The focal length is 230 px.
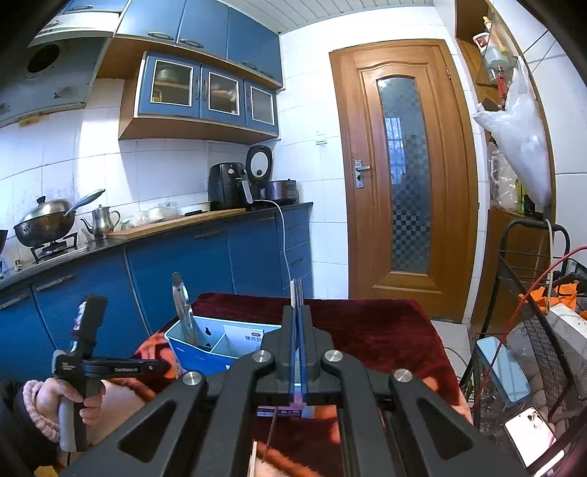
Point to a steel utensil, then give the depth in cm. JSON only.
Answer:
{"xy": [182, 305], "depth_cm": 28.3}

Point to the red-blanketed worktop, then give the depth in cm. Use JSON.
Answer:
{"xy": [385, 330], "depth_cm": 38.9}

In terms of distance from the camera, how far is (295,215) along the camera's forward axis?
1.453 m

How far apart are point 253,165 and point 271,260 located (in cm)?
71.7

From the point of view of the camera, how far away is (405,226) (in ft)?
4.176

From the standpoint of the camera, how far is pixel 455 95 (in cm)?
83.4

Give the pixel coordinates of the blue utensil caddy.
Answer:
[200, 343]

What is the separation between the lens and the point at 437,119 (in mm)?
958

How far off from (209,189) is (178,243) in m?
0.613

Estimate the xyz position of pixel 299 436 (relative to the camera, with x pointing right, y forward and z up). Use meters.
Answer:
(0.007, 0.200, -0.212)

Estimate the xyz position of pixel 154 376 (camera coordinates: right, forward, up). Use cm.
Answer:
(-23.8, 28.8, -20.7)

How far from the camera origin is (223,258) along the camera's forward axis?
98.2 centimetres

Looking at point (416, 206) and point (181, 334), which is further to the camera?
point (416, 206)

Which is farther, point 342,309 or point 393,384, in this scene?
point 342,309

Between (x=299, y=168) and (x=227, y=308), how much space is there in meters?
1.296

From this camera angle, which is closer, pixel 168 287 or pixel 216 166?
pixel 168 287

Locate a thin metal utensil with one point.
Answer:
(295, 292)

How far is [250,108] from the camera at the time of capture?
1.256m

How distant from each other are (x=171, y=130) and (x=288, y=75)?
1.026 m

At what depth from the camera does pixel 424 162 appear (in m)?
1.102

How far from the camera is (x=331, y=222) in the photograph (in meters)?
1.551
